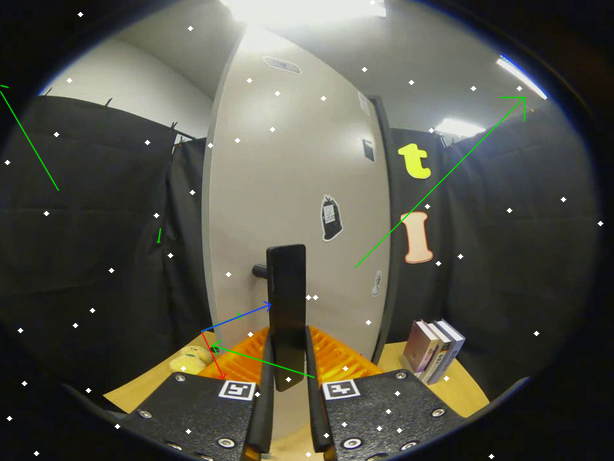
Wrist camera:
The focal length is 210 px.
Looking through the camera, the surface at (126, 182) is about 30in away.
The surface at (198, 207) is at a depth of 41in.
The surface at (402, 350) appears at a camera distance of 27in.
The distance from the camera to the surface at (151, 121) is 34in.
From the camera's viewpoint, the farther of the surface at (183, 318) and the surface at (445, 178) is the surface at (445, 178).
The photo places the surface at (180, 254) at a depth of 38in.
